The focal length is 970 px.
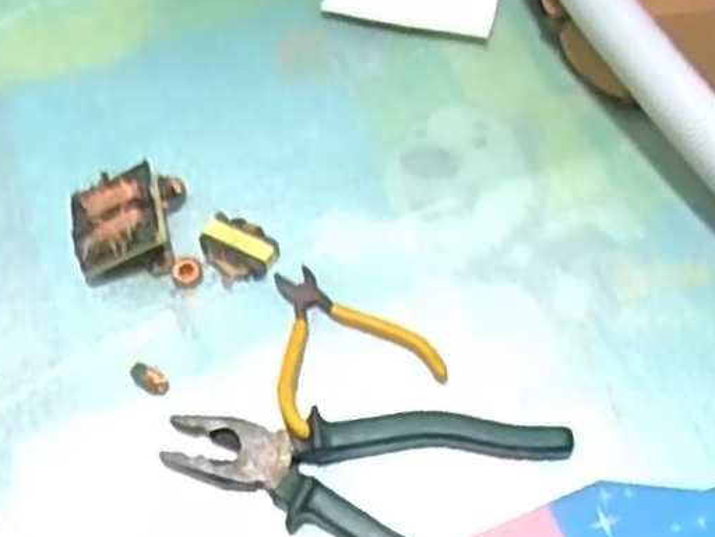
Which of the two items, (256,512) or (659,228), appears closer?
(256,512)

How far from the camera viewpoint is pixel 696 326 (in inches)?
20.52

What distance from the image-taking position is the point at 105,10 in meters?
0.63

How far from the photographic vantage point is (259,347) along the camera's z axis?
515 millimetres

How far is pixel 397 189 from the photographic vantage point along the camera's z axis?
56.3 cm

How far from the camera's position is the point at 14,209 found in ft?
1.83

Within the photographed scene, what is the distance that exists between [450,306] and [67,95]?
0.27 meters

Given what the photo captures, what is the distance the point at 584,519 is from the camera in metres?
0.47

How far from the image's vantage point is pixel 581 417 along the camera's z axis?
0.50 metres

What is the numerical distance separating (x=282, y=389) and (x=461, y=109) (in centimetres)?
21.2

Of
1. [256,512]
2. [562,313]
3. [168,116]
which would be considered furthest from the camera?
[168,116]

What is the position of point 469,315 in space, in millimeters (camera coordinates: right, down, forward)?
(61, 25, 527)

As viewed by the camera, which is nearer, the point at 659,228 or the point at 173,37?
the point at 659,228

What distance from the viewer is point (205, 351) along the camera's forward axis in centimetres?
51.8

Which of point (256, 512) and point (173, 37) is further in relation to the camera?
point (173, 37)

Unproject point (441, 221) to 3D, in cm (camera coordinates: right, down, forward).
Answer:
(4.8, -2.7, 55.2)

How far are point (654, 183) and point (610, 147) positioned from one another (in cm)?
3.3

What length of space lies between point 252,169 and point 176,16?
13.4cm

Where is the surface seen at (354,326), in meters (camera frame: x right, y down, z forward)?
(-0.002, 0.031, 0.515)

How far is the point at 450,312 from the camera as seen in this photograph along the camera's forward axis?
527 mm

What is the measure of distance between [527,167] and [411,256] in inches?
3.52

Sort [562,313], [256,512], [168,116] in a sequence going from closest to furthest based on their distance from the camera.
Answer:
[256,512], [562,313], [168,116]

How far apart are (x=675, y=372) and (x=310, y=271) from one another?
20.0cm
